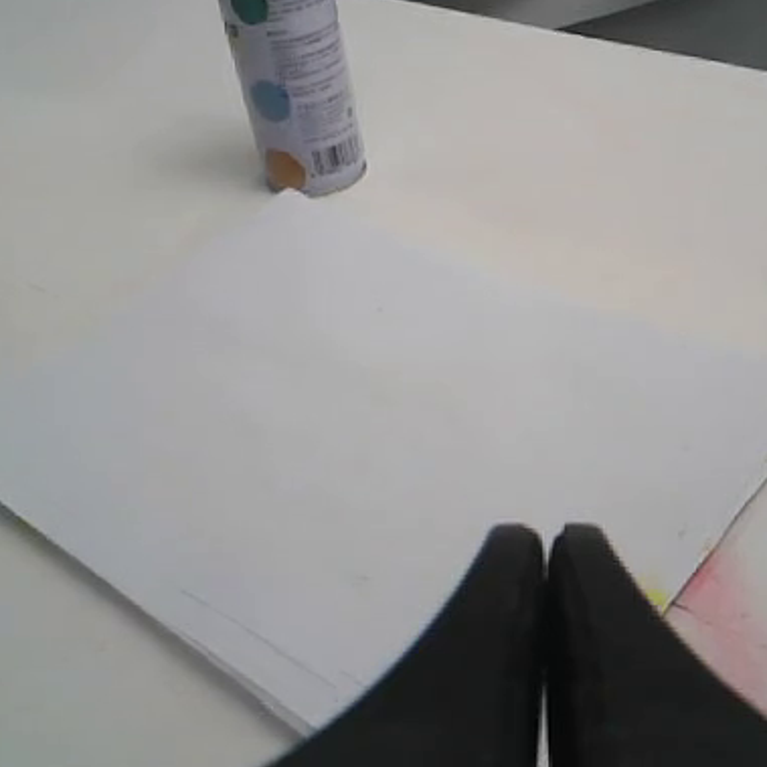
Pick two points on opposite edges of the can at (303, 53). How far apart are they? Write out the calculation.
Real span ≈ 5.8 cm
Edge pixels: (236, 67), (343, 45)
Span in pixels = √((343 − 236)² + (67 − 45)²) = 109 px
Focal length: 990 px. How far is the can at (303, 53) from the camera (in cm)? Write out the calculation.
Depth = focal length × real span / span in pixels = 990 × 5.8 / 109 = 52.7 cm
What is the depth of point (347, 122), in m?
0.566
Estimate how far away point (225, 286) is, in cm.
50.4
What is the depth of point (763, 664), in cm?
32.3
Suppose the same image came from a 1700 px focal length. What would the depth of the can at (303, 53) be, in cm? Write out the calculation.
Depth = focal length × real span / span in pixels = 1700 × 5.8 / 109 = 90.5 cm
